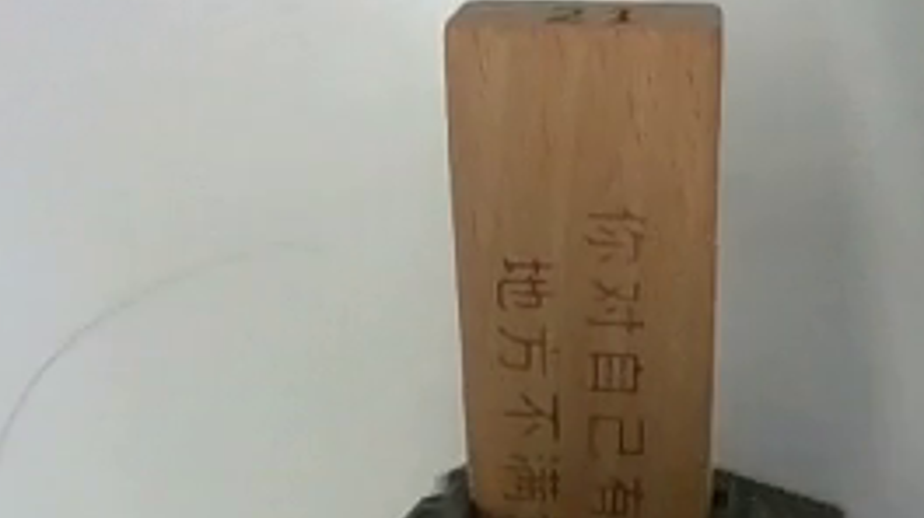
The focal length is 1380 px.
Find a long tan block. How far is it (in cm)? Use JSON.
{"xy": [586, 103], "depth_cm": 12.1}
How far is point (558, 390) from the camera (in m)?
0.132
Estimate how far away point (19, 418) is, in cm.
24.5
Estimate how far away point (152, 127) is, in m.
0.226
